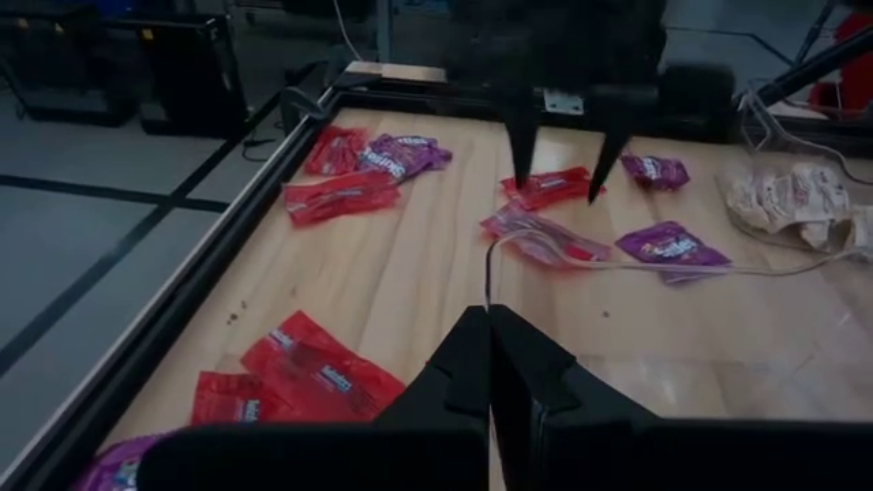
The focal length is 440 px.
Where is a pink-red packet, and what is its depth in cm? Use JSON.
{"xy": [510, 218], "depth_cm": 43.3}
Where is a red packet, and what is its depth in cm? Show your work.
Location: (325, 381)
Edges: (297, 409), (342, 347)
Size in the image = √((342 − 297)² + (409 − 347)²) = 77 px
Real size ≈ 5.0 cm
Distance from the camera = focal length × real size ÷ size in the image = 440 × 5.0 ÷ 77 = 28.6 cm
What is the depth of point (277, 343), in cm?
30.9
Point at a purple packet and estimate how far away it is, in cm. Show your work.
Location: (659, 172)
Edges: (628, 170), (688, 175)
Size in the image = √((688 − 628)² + (175 − 170)²) = 60 px
Real size ≈ 6.7 cm
Distance from the camera = focal length × real size ÷ size in the image = 440 × 6.7 ÷ 60 = 49.1 cm
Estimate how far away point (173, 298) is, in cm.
32.5
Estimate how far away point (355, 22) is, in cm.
259.7
